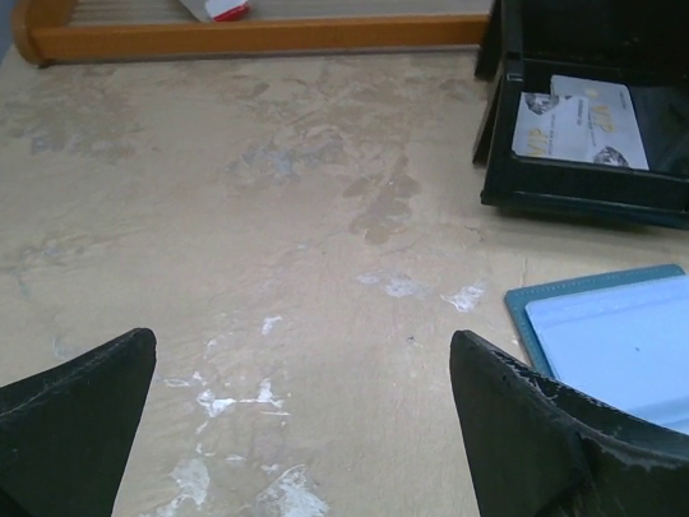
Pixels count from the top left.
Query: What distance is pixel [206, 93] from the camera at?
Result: ~36.3 cm.
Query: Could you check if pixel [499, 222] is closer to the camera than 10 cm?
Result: No.
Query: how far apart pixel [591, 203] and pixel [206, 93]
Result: ~26.9 cm.
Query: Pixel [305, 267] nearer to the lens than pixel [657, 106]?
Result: Yes.
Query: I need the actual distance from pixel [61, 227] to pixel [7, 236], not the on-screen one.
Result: ~3.2 cm.
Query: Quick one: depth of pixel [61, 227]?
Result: ~29.5 cm.
